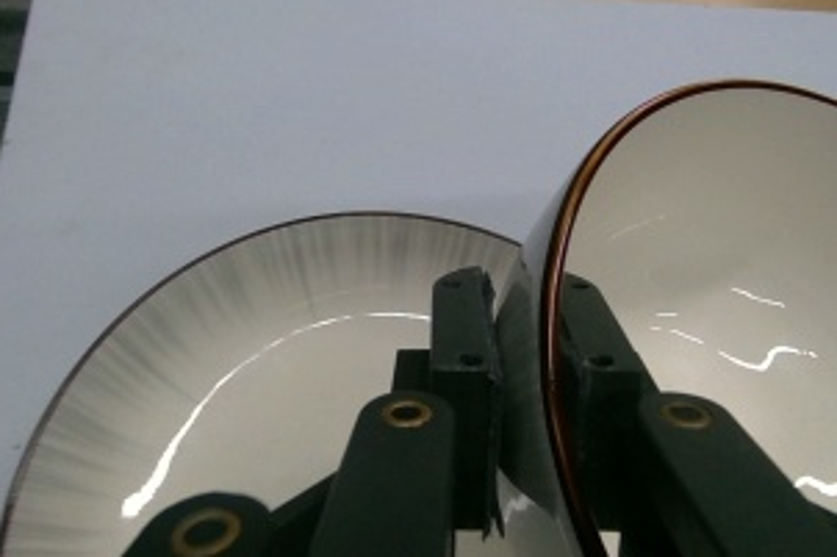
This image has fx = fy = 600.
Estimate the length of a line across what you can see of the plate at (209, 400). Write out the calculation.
Physical size ≈ 15.0 cm
Edges: (4, 522), (486, 232)
Apparent size = √((486 - 4)² + (522 - 232)²) = 563 px
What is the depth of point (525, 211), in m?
0.261
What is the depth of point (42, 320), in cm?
19.0
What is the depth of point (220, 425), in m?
0.176
